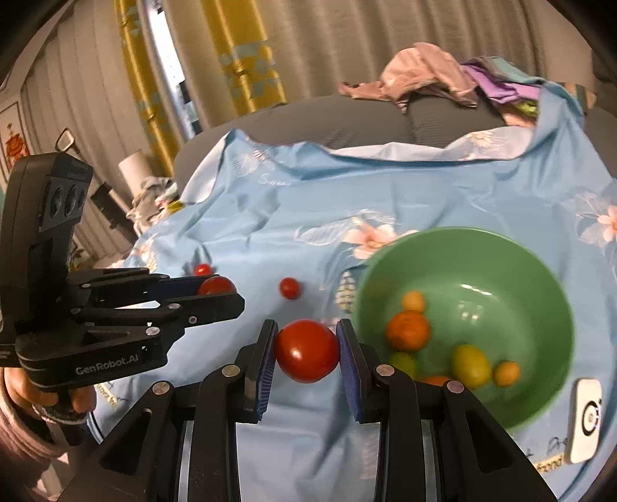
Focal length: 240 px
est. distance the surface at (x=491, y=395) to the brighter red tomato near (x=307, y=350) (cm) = 19.1
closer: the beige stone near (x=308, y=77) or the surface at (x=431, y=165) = no beige stone in view
